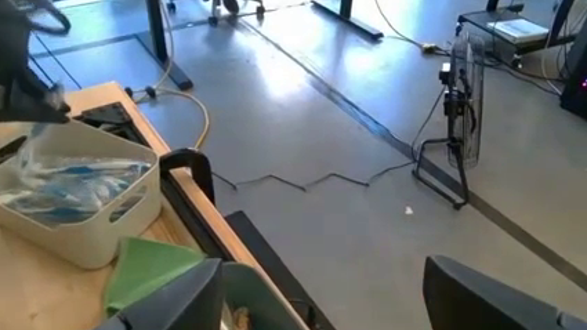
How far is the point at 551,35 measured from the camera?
2.90 m

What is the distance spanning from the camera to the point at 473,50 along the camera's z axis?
1758mm

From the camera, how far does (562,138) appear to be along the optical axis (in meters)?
2.27

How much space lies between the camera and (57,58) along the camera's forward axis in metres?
2.65

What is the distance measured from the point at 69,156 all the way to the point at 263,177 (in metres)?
1.36

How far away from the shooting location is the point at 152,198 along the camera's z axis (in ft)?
1.70

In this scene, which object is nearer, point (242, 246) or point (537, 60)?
point (242, 246)

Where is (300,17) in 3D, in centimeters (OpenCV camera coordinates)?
(4.9, -108.0, 335.8)

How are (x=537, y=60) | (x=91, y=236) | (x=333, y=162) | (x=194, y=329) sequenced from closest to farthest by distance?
(x=194, y=329) < (x=91, y=236) < (x=333, y=162) < (x=537, y=60)

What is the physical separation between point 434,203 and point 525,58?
1.68 metres

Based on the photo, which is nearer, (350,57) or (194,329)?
(194,329)

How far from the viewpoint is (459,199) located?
1.84 metres

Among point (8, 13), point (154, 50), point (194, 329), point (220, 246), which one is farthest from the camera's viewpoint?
point (154, 50)

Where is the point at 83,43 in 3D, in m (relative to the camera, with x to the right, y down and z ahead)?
(-1.311, -0.755, 2.811)

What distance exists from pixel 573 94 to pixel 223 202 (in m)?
2.00

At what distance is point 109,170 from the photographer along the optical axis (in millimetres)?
502

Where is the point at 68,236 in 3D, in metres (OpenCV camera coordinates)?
(-0.229, 0.073, 0.444)

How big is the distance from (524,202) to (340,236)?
827 millimetres

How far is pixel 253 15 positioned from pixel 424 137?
1745 millimetres

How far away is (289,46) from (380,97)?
79.0cm

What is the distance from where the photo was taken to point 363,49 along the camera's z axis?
9.784ft

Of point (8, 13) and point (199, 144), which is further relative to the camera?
point (199, 144)

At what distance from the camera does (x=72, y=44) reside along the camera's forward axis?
9.148 feet
